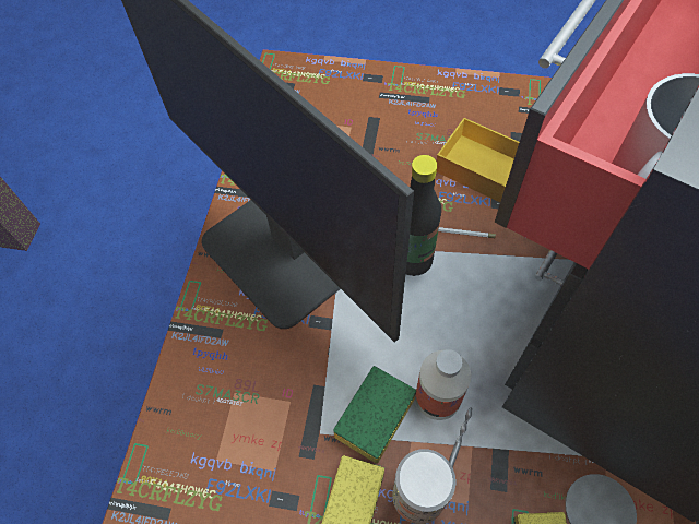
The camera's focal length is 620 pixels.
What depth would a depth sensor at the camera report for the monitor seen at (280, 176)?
About 72.1 centimeters.
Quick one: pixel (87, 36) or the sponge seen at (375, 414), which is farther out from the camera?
Pixel (87, 36).
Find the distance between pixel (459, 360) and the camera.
About 72.5 centimeters.
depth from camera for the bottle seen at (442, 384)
About 73.8 centimeters.
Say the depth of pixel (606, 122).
About 61.9 centimeters.
